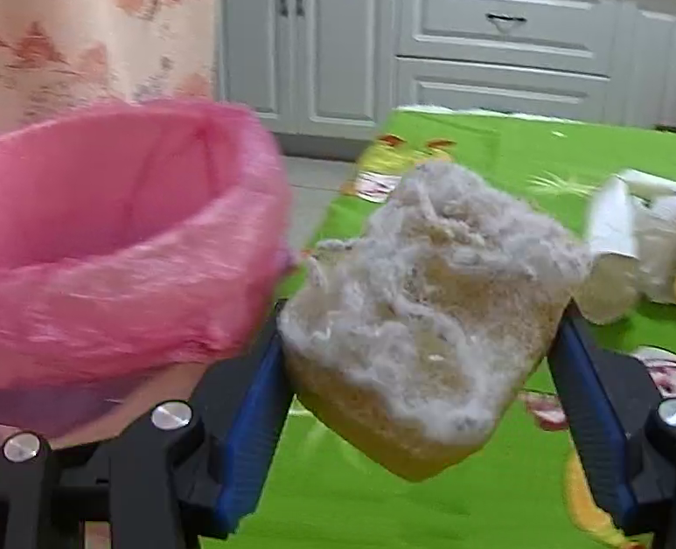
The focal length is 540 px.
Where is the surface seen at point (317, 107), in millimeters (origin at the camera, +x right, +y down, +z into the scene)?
(-86, -611, 1937)

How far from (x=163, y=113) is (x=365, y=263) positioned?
30.9 cm

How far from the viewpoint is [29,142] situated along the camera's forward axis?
347 mm

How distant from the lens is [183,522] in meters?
0.074

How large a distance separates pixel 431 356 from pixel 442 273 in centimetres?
1.7

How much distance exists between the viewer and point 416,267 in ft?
0.356

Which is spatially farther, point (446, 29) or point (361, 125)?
point (361, 125)

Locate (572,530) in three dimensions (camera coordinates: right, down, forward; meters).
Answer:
(0.082, 0.101, 0.175)

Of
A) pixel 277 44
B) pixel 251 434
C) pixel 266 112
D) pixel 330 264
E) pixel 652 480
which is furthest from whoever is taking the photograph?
pixel 266 112

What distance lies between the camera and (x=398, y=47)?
171.4 centimetres

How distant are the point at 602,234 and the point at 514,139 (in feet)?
0.904

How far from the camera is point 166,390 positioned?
0.747 ft

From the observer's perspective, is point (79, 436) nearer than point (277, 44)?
Yes

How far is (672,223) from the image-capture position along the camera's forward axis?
0.839 feet

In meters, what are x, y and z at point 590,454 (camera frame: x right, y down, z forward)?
(0.043, 0.034, 0.085)

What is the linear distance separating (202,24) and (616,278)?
63.2cm

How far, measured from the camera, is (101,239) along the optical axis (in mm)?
407

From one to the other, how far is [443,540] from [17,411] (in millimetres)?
188

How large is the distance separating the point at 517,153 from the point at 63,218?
402mm

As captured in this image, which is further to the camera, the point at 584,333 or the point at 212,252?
the point at 212,252

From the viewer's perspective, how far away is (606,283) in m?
0.250

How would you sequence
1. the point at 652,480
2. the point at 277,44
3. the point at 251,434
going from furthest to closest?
the point at 277,44, the point at 251,434, the point at 652,480

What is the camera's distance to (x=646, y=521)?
0.212 feet
